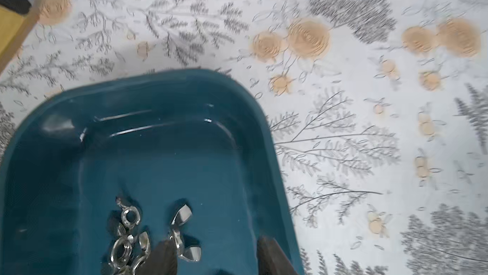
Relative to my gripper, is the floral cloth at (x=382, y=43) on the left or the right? Right
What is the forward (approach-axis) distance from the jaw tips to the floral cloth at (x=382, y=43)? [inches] 6.5 in
